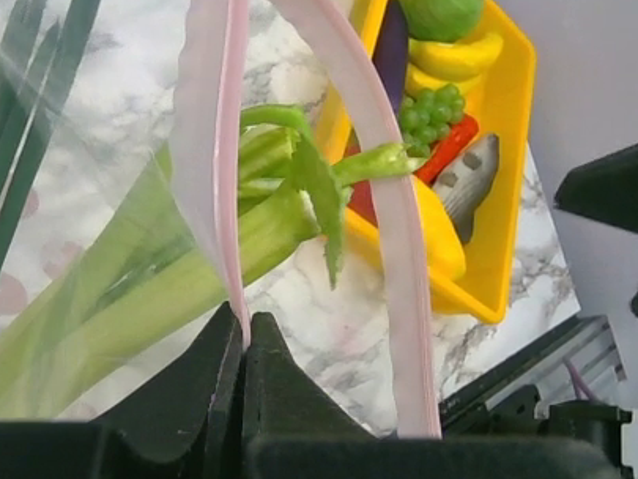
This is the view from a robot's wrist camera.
- sensor-to-surface at (624, 342) distance: 85.6 centimetres
- direct distance the surface at (498, 454)–the surface at (271, 40): 57.4 centimetres
- the surface at (271, 40)-to-surface at (575, 120) depth gap: 26.0 centimetres
- true distance the surface at (345, 281) to the surface at (571, 66): 46.8 centimetres
- the surface at (474, 257) depth estimate: 66.0 centimetres
- the surface at (345, 281) observed depth: 56.8 centimetres
- camera proximity the surface at (498, 454) vs the surface at (571, 66): The surface at (498, 454)
